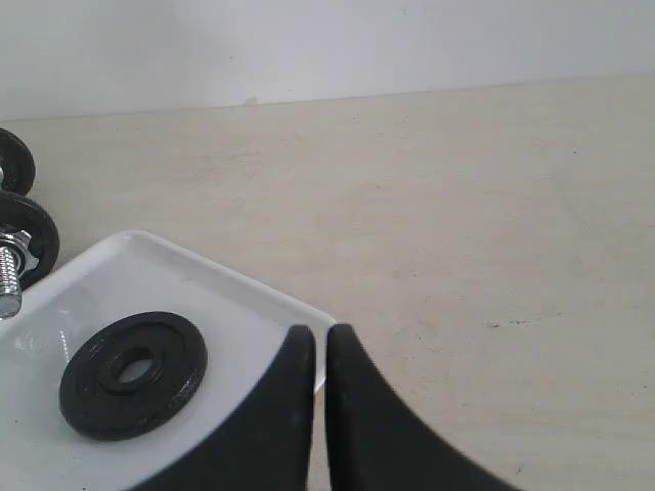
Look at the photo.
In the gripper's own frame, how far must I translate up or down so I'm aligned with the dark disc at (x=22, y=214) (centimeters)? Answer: 6.1 centimeters down.
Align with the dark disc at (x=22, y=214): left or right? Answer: Left.
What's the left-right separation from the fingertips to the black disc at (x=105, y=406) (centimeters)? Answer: 13.0 centimeters left.
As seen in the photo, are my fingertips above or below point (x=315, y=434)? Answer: Above.
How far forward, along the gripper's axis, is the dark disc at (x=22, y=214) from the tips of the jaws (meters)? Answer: 0.281 meters.
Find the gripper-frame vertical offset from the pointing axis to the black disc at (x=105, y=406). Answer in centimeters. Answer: 13.8 centimeters down.
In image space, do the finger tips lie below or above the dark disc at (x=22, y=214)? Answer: Below.
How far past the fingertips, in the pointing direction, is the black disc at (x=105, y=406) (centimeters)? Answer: 14.9 centimeters.
